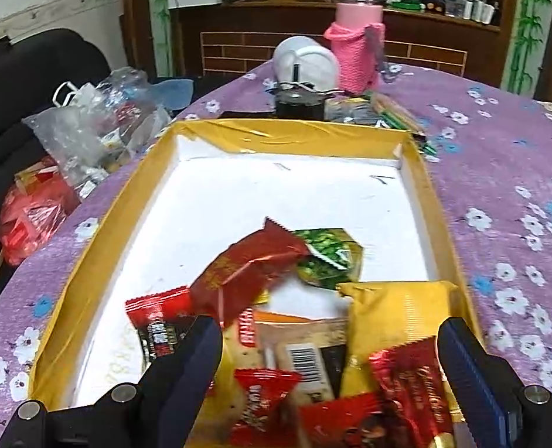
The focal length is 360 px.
[INFO] depth of the spot at (231, 414) (cm): 15.8
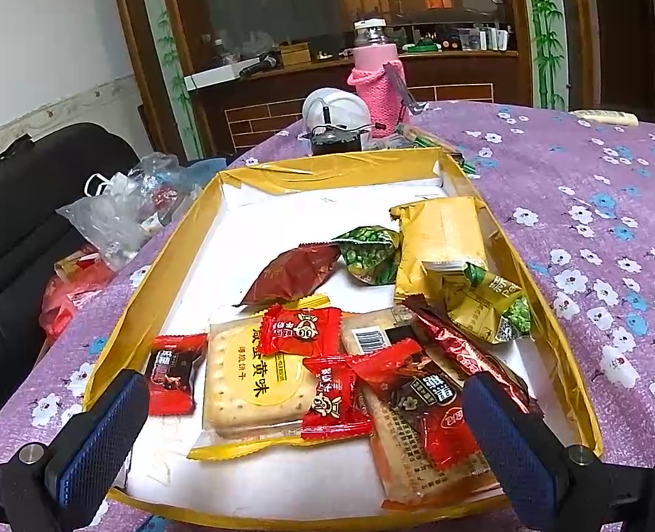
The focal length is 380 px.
[INFO] depth of the spot at (275, 481) (cm): 14.9
